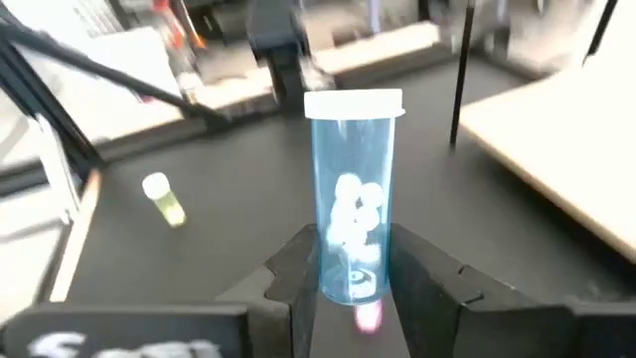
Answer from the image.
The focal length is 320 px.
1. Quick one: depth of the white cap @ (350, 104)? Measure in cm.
roughly 8.2 cm
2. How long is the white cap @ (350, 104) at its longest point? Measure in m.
roughly 0.026 m
